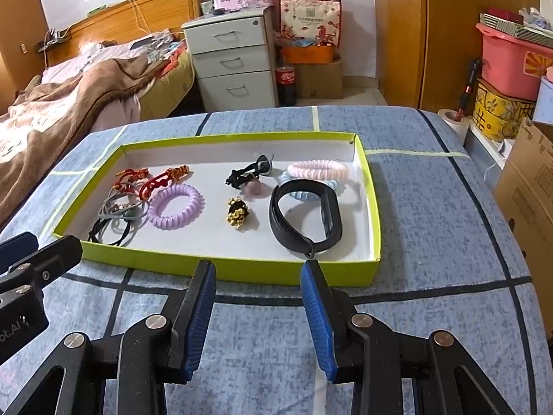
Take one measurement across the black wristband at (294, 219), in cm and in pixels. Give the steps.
Real span ≈ 5.2 cm
Endpoints: (270, 224), (340, 212)
Span in pixels = √((340 − 270)² + (224 − 212)²) = 71 px
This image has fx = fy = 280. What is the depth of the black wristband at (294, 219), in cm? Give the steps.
Distance = focal length × real span / span in pixels = 280 × 5.2 / 71 = 20.5 cm
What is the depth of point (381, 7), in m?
1.109
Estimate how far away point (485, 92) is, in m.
0.658
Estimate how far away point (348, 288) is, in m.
0.175
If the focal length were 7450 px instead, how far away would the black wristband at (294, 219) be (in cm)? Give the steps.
Distance = focal length × real span / span in pixels = 7450 × 5.2 / 71 = 545.6 cm
